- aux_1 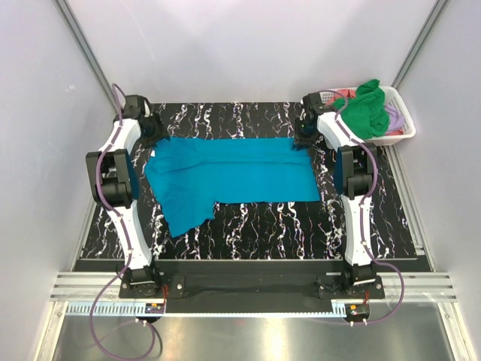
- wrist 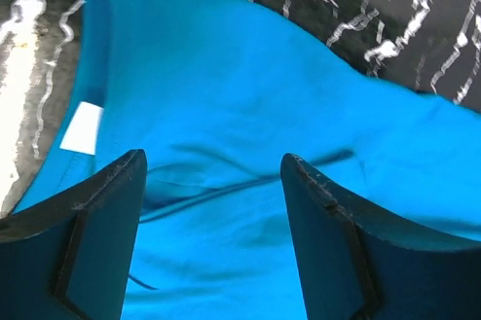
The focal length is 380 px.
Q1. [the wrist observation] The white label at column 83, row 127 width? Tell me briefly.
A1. It measures about 1.4 cm.

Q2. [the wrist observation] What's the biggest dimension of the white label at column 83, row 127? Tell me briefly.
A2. I make the white label at column 83, row 127 about 2.7 cm.

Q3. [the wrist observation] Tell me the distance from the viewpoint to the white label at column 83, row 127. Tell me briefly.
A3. Approximately 19.0 cm.

